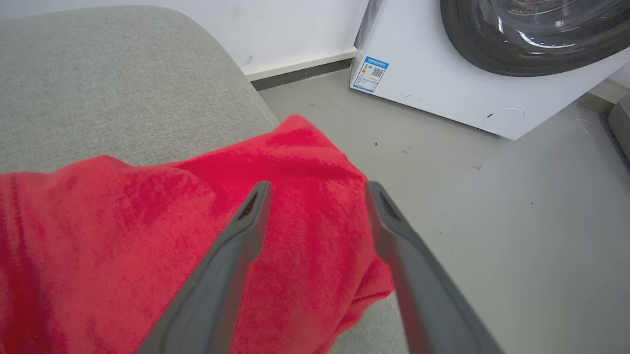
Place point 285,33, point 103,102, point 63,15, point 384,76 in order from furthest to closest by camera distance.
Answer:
point 384,76, point 285,33, point 63,15, point 103,102

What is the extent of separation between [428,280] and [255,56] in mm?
665

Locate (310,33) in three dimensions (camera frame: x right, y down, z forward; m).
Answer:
(-0.009, -0.382, 0.644)

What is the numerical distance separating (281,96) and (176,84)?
587mm

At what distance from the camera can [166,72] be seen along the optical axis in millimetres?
219

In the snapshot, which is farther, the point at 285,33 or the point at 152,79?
the point at 285,33

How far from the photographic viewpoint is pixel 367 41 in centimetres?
70.8

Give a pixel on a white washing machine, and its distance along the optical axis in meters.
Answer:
(443,79), 0.762 meters

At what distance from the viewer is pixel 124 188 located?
0.130m

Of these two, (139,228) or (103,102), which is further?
(103,102)

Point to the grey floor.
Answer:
(492, 221)

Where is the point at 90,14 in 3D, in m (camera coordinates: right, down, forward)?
(-0.239, -0.171, 0.242)

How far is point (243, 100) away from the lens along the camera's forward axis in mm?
233

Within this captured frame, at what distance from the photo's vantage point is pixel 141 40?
23.8 centimetres

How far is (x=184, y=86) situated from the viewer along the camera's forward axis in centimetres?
21.6

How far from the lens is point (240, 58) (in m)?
0.590

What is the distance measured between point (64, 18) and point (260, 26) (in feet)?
1.311

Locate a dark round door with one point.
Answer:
(531, 34)

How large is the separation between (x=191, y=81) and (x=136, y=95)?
0.049m

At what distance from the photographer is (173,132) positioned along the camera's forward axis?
0.594ft
